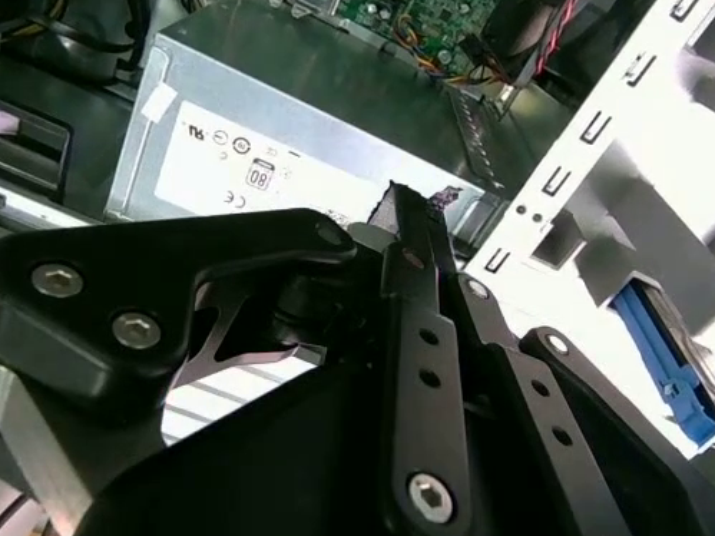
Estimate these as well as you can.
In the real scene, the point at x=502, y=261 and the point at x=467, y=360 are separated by 11.6 cm, point to point.
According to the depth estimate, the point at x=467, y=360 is 10.7 cm from the camera.
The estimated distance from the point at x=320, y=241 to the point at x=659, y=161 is 33.0 cm.
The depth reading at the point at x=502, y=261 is 21.6 cm.
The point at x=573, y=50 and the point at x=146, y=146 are 15.8 cm apart.
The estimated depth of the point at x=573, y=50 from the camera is 19.0 cm.
